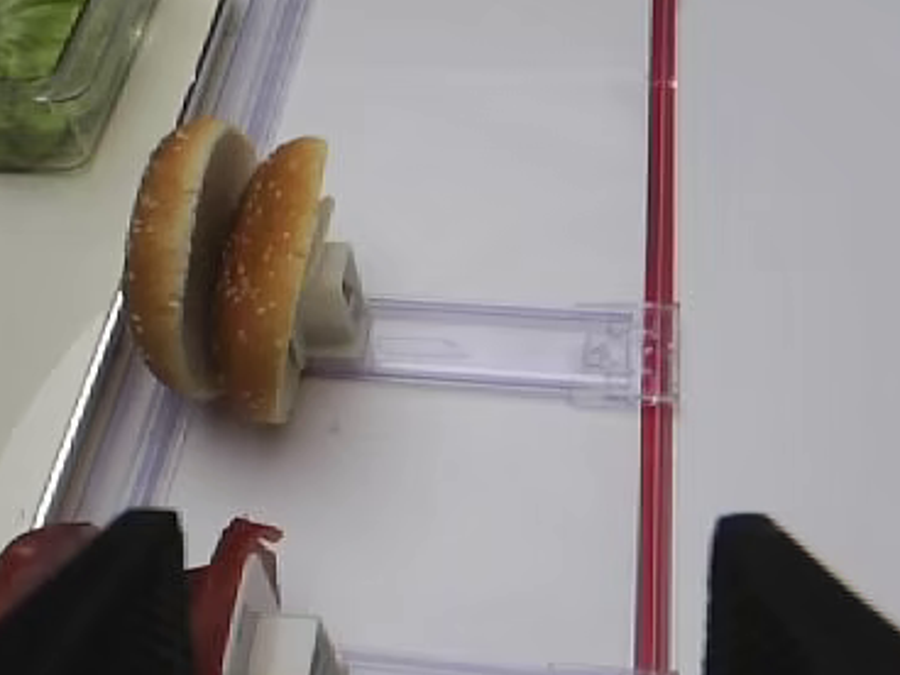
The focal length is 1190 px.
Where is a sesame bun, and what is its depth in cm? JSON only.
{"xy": [201, 165], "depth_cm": 35.0}
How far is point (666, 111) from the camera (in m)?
0.48
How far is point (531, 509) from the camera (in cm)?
37.8
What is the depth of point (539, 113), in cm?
48.7
